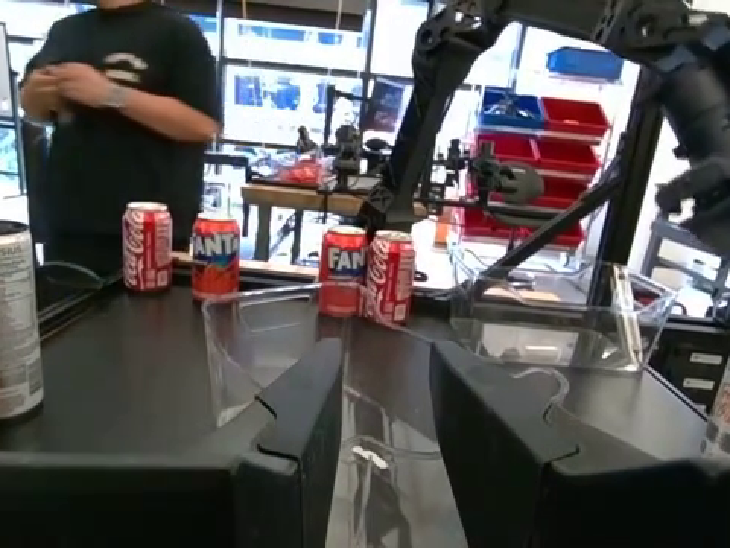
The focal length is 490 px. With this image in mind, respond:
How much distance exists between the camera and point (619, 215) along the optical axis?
2.384 ft

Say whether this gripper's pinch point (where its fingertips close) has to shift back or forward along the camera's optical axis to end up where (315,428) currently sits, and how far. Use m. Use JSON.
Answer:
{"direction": "back", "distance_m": 0.042}

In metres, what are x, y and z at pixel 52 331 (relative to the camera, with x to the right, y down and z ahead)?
(-0.367, 0.067, 0.558)

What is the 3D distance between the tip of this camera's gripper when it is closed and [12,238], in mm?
371

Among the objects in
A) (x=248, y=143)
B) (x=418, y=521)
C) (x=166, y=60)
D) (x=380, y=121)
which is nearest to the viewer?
(x=418, y=521)

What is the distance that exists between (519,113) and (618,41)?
337.9cm

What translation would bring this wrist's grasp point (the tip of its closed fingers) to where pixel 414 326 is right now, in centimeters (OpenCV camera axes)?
(6.5, 5.5, 59.9)

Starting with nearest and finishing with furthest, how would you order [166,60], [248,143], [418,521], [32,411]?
[418,521]
[32,411]
[166,60]
[248,143]

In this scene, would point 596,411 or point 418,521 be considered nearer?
point 418,521

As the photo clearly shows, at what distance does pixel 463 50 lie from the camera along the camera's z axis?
1.988 ft

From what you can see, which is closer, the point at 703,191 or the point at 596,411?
the point at 703,191

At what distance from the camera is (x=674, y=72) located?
432mm

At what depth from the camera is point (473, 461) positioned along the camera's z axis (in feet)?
0.263

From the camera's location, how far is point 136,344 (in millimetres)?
558

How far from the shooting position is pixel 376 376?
545 mm

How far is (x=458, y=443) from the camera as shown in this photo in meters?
0.087

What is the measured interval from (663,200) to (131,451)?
0.455 metres

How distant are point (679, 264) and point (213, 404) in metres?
3.665

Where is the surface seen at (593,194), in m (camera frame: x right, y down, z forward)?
(0.328, -0.115, 0.724)

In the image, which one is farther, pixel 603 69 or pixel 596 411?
pixel 603 69

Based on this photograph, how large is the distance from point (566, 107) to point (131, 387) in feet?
12.340

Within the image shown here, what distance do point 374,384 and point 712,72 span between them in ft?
1.343

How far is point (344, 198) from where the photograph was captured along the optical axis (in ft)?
6.799

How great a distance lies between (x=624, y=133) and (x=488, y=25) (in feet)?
0.913

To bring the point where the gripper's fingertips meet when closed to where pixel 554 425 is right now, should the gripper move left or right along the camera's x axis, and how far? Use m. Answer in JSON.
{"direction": "right", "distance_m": 0.021}

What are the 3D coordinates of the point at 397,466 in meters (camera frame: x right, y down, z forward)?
(0.026, 0.154, 0.394)

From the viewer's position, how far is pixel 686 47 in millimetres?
421
